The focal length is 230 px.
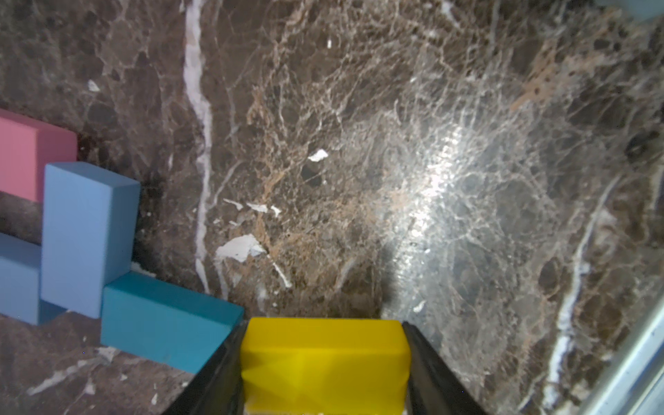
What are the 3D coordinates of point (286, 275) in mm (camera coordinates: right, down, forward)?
(-18, 31, 111)

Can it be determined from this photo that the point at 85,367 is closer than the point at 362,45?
No

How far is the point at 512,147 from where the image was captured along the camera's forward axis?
3.67 inches

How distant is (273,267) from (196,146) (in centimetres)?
6.1

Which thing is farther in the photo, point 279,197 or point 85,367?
point 85,367

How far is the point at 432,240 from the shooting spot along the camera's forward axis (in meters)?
0.103

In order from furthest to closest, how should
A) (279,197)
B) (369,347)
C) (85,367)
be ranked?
1. (85,367)
2. (279,197)
3. (369,347)

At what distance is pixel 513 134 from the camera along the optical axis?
0.302ft

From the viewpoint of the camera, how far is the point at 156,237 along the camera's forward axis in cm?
11.2

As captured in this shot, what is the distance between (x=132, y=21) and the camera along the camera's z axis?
0.308 ft

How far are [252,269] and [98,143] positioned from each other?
0.088 meters

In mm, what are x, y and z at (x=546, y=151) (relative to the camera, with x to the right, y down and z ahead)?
(89, -20, 93)

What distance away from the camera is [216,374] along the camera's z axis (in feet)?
0.223

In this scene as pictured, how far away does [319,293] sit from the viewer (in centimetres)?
11.2

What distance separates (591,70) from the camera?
86 mm

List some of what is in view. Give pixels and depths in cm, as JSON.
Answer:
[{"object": "yellow rectangular block", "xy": [325, 358], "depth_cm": 8.0}, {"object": "teal block", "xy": [165, 323], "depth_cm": 10.4}]

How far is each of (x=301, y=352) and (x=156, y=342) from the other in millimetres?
75
